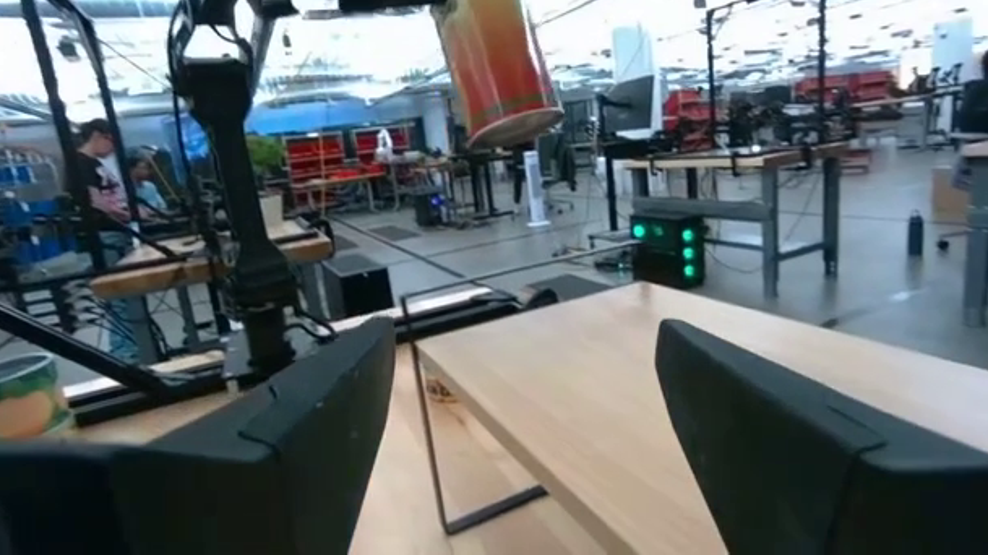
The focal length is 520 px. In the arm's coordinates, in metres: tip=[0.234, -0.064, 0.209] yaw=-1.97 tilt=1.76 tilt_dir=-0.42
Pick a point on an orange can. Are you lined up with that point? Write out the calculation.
Orange can: pixel (485, 30)
Spot straight below the gripper: below the picture
Error right in the picture ≈ 0.014 m
Error up in the picture ≈ 0.251 m
Picture right, in the arm's axes = (cos(yaw), sin(yaw)) = (cos(-1.97), sin(-1.97)) = (-0.389, -0.921)
Picture up, in the arm's axes = (-sin(yaw), cos(yaw)) = (0.921, -0.389)
Move = error right × picture right + error up × picture up = 0.014 × (-0.389, -0.921) + 0.251 × (0.921, -0.389) = (0.226, -0.111) m
Goal = tip + move = (0.234, -0.064) + (0.226, -0.111) = (0.460, -0.175) m
Length of the move = √(0.226² + (-0.111)²) = 0.252 m
Lined up (within 0.02 m)? 0.252 ≥ 0.02, so no
